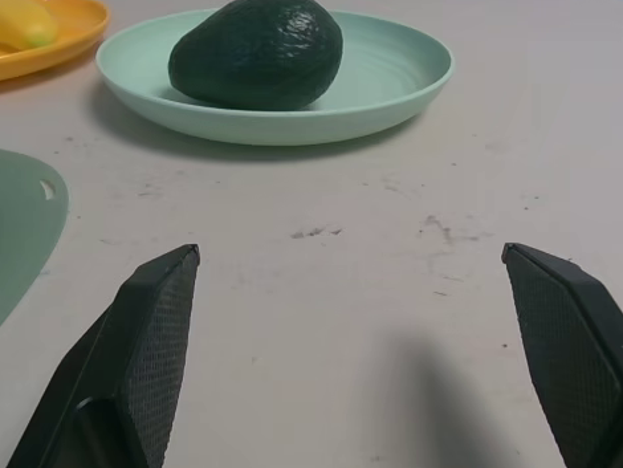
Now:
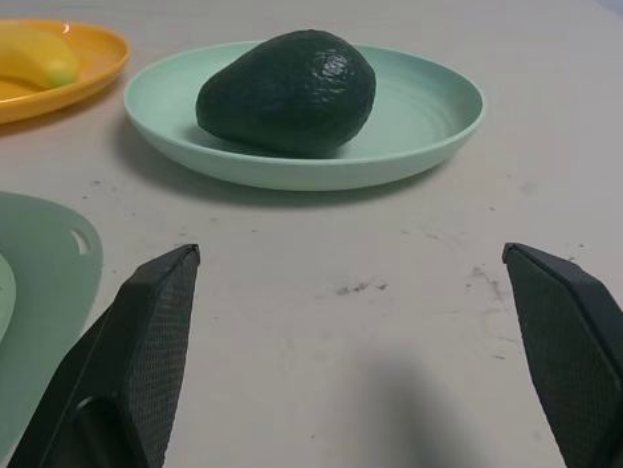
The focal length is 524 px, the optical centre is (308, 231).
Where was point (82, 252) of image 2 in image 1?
[48, 198]
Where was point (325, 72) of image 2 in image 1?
[290, 27]
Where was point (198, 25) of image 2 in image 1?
out of view
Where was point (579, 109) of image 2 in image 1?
[555, 74]
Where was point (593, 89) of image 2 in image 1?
[571, 56]
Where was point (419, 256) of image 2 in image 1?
[378, 205]
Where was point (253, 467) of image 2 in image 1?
[196, 386]
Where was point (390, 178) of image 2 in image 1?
[354, 133]
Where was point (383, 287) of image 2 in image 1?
[337, 232]
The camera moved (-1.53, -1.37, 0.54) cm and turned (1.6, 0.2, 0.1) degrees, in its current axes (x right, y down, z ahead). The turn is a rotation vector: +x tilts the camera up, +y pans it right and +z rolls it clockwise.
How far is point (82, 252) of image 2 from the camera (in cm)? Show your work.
Match in image 1: (48, 198)
Lens distortion: small
With the camera's turn undone = (48, 198) rotated by (-1.6, -0.2, -0.1) degrees = (46, 213)
Disparity in y = 213 − 252 = -39 px
Pixels from centre = 213 − 231 = -18 px
Depth = (focal length × move down − pixels from centre × move ahead) ÷ disparity = (524 × (-1.37) − (-18) × 0.54) ÷ (-39) = (-717.88 − (-9.72)) ÷ (-39) = -708.16 ÷ (-39) = 18.2 cm
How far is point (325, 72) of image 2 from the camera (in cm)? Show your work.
Match in image 1: (290, 27)
Lens distortion: small
With the camera's turn undone = (290, 27) rotated by (-1.6, -0.2, -0.1) degrees = (288, 44)
Disparity in x = 288 − 325 = -37 px
Pixels from centre = 288 − 308 = -20 px
Depth = (focal length × move right − pixels from centre × move ahead) ÷ disparity = (524 × (-1.53) − (-20) × 0.54) ÷ (-37) = (-801.72 − (-10.8)) ÷ (-37) = -790.92 ÷ (-37) = 21.4 cm
